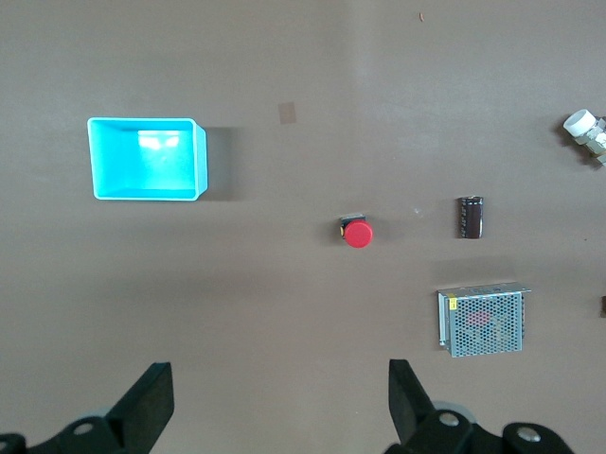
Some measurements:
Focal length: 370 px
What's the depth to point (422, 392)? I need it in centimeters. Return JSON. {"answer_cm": 12.1}
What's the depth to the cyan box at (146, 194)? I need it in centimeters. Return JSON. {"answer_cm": 51.6}
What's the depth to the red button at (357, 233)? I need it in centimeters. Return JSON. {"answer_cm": 49.7}
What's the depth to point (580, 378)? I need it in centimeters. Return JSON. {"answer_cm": 61.2}
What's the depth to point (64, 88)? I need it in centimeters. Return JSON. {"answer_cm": 53.7}
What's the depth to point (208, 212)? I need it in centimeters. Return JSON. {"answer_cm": 56.8}
